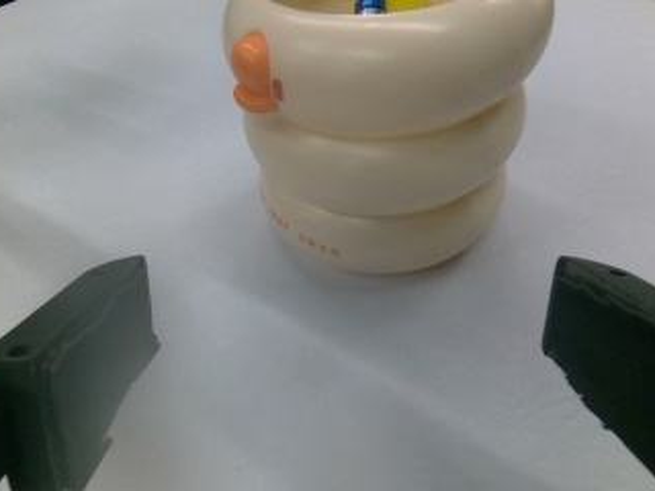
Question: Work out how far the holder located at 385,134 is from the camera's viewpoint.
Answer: 127 mm.

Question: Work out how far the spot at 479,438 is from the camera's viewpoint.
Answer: 138 mm.

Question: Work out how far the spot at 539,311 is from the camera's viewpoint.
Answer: 165 mm.

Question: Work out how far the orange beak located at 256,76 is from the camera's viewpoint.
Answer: 122 mm.

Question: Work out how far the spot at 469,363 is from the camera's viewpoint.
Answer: 154 mm.

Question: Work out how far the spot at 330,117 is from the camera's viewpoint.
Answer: 123 mm.

